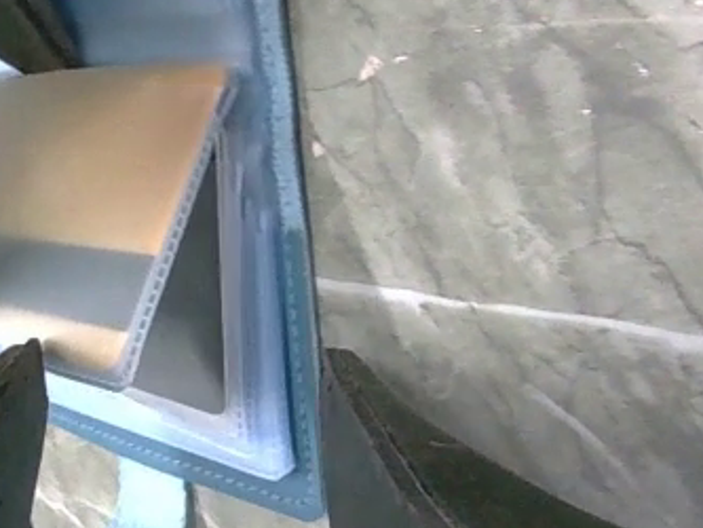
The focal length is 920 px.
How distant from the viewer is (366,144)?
0.483 ft

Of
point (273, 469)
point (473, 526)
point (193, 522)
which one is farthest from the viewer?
point (193, 522)

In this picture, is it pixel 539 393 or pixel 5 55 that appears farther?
pixel 5 55

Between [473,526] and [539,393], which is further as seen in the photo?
[539,393]

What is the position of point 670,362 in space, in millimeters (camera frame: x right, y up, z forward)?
(42, -13, 130)

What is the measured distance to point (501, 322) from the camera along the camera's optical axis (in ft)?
0.47

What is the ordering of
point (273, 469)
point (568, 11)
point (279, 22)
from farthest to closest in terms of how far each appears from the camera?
point (273, 469)
point (279, 22)
point (568, 11)

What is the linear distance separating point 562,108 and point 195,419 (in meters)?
0.09

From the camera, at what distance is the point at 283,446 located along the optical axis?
0.17 meters

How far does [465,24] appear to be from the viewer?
0.13 m

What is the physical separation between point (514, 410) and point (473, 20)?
0.194 ft

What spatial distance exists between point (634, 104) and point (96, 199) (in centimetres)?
8.4

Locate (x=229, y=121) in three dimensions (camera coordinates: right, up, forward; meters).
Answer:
(-0.021, 0.024, 0.152)

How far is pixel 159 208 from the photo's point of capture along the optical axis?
143 mm

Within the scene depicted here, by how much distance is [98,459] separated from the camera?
22.1 centimetres

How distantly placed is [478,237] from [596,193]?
1.9 centimetres

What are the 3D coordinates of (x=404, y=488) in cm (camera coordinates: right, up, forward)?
(0.5, -2.1, 8.9)

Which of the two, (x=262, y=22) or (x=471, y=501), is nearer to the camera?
(x=471, y=501)

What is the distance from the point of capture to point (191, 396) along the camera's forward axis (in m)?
0.17

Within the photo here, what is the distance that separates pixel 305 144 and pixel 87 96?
4.3 cm

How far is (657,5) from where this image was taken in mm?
117

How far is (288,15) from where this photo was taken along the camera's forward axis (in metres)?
0.15

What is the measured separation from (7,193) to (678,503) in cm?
12.1
